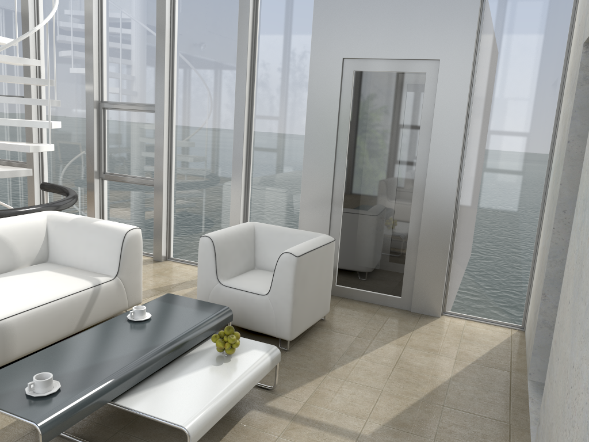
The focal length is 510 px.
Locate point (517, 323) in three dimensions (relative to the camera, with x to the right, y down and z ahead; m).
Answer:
(1.84, 0.84, 4.19)

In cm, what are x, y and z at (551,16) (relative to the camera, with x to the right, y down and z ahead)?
(190, -151, 377)

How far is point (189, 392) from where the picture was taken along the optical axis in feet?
7.84

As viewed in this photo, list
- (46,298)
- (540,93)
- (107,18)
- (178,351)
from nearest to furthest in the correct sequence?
(178,351) < (46,298) < (540,93) < (107,18)

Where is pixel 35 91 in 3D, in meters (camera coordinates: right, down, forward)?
(-2.95, -1.48, 5.81)

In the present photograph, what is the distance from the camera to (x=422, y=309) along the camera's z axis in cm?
437

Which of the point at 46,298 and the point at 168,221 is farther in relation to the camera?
the point at 168,221

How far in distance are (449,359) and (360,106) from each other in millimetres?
2158

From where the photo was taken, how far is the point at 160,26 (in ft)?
16.3

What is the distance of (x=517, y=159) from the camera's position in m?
4.01

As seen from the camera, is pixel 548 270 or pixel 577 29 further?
pixel 577 29

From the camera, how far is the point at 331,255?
3.87 metres

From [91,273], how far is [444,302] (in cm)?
288

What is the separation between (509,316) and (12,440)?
11.8 ft

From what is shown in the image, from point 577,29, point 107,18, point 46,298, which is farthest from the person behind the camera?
point 107,18

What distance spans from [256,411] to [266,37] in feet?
10.9

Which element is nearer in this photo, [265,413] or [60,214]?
[265,413]

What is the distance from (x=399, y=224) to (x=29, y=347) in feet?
9.53

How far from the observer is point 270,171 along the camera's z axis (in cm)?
487

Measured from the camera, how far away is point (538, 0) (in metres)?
3.79

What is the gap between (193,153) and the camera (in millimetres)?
5175

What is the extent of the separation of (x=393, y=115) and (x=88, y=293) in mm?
2726

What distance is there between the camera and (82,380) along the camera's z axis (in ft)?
7.28
